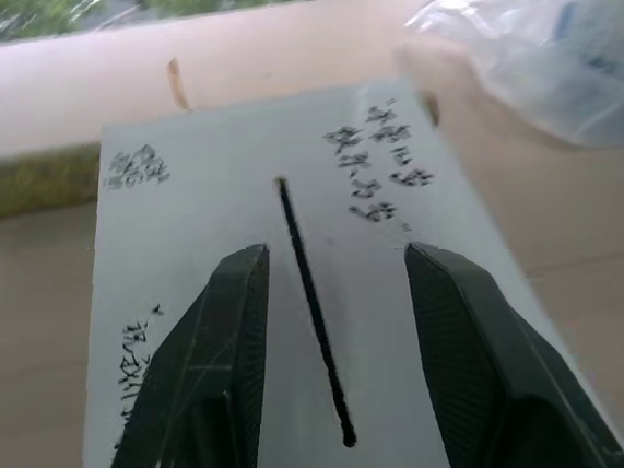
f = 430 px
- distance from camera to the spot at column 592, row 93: 0.307 metres.
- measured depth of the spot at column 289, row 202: 0.136 metres.
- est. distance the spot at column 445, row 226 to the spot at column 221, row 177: 0.072 metres.
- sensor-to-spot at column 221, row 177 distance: 0.142 metres.
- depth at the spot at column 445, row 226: 0.122 metres.
